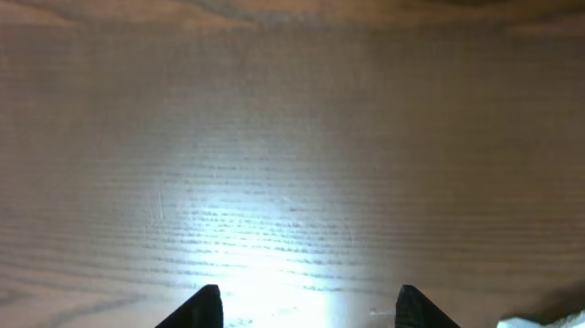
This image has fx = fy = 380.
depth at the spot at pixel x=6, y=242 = 261 millimeters.
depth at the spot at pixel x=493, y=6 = 203 millimeters.
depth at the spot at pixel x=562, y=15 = 201 millimeters.
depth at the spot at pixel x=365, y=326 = 254 millimeters.
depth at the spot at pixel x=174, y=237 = 250 millimeters.
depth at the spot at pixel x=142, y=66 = 226 millimeters.
